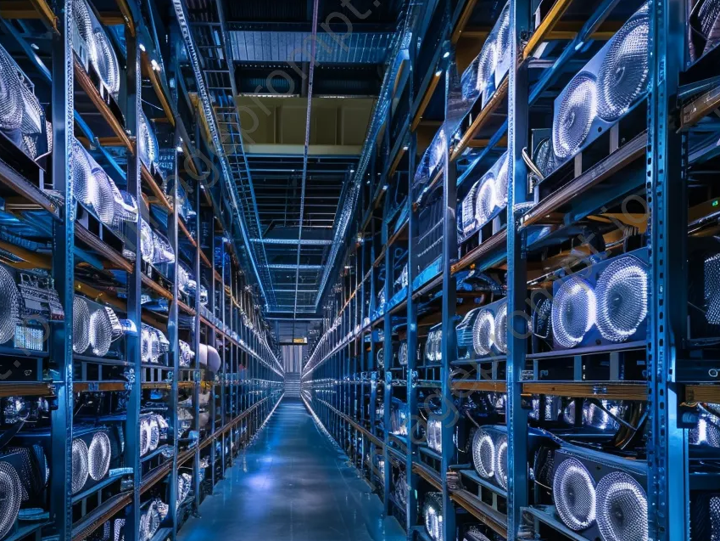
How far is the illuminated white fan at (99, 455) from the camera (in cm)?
360.0
